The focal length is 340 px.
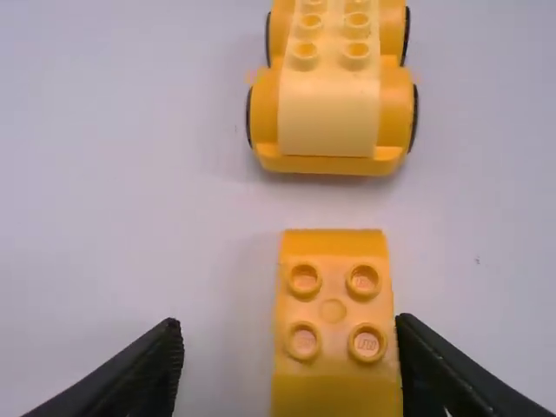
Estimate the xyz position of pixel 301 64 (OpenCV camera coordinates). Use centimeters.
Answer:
(0.5, -4.6, 10.7)

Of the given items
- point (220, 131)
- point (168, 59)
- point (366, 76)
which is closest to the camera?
point (366, 76)

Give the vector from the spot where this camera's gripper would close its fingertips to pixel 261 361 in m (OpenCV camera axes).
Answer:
(-0.008, 0.012, 0.010)

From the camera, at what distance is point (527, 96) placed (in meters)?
0.145

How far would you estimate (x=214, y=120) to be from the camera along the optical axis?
0.516 feet

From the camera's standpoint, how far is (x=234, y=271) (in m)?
0.121

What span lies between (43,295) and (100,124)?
0.275 feet

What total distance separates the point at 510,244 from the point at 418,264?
32 mm

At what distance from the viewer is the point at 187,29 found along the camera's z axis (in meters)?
0.195

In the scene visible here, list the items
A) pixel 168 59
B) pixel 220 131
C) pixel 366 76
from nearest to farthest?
pixel 366 76
pixel 220 131
pixel 168 59

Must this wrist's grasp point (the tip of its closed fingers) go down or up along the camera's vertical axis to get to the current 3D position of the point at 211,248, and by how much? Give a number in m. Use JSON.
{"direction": "up", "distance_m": 0.021}

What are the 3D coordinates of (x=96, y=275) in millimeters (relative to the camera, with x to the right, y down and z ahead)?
(-70, 24, 125)

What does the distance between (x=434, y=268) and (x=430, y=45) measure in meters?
0.117

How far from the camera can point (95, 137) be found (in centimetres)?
16.0

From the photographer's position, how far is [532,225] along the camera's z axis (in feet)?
0.384

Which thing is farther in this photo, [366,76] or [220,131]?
[220,131]

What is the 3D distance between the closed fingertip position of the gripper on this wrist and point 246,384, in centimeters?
2.3

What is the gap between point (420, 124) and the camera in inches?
5.66

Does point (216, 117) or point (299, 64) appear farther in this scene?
point (216, 117)

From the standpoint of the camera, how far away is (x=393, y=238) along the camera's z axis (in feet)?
0.395

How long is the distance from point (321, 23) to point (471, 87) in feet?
0.262

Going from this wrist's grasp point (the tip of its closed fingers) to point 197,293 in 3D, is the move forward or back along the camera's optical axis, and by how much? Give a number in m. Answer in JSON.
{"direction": "forward", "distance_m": 0.023}

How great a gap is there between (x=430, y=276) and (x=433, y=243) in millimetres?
12

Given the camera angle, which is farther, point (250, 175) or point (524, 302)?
point (250, 175)

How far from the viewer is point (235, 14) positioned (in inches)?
7.75

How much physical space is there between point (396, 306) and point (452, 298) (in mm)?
18

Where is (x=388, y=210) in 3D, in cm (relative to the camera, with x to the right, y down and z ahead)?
(3.8, 0.0, 12.6)
